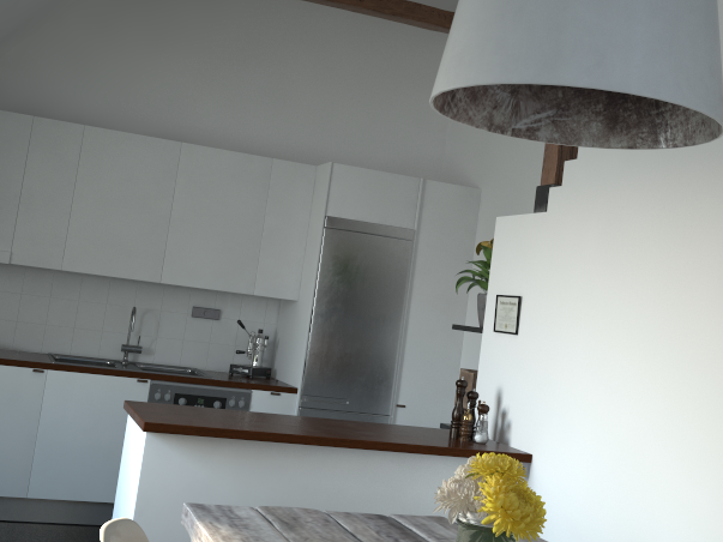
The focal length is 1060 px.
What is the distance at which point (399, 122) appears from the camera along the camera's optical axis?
776 centimetres

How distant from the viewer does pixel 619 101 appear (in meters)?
2.77

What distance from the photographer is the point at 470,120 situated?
9.00ft

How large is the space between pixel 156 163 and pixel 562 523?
11.9ft

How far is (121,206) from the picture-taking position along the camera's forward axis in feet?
22.0

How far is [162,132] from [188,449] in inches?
136

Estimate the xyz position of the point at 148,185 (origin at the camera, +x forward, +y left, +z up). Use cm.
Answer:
(674, 134, 54)

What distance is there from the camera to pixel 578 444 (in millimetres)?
4332

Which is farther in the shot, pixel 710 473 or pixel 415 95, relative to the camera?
pixel 415 95

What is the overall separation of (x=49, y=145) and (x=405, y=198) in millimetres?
2250

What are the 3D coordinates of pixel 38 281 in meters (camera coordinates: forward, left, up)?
(6.99, 2.08, -0.06)

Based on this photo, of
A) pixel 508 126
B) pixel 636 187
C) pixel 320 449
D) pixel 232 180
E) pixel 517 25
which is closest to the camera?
pixel 517 25

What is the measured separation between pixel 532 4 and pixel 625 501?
2.33 meters

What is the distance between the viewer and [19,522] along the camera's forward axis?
248 inches

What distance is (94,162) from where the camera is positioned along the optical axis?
6.64 meters

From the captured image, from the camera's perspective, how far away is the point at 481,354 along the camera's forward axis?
5.31 m

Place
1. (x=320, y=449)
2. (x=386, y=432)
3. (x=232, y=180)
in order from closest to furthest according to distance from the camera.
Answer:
(x=320, y=449) → (x=386, y=432) → (x=232, y=180)

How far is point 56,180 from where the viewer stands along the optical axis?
657 centimetres

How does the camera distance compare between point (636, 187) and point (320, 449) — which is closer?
point (636, 187)

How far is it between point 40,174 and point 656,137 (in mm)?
4704

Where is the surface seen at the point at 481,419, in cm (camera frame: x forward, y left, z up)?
(486, -55, -67)

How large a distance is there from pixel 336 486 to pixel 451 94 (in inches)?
89.0

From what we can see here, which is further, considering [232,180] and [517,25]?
[232,180]
